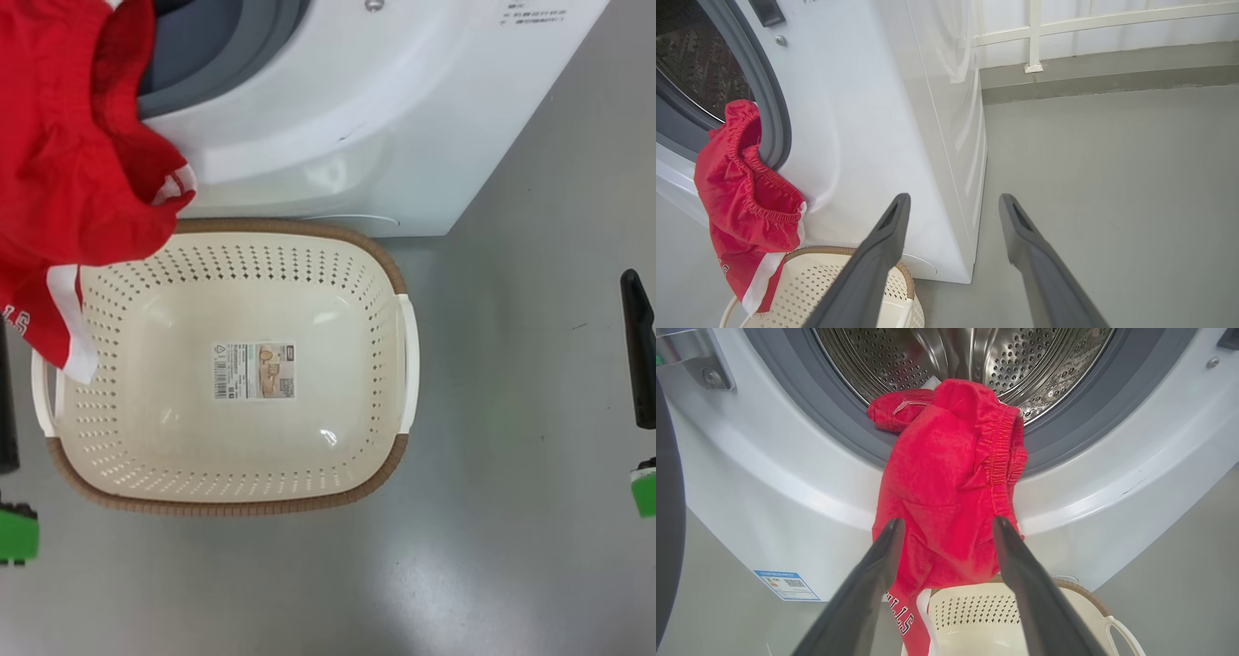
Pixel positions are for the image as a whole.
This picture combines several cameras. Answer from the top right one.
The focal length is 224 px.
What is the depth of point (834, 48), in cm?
15.9
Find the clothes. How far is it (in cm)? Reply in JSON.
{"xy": [742, 195], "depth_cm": 29.2}
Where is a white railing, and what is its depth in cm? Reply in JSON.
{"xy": [1034, 37], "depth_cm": 88.4}
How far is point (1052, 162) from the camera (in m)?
0.62
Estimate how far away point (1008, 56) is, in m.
0.98
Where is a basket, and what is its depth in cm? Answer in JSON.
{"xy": [806, 282], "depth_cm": 42.3}
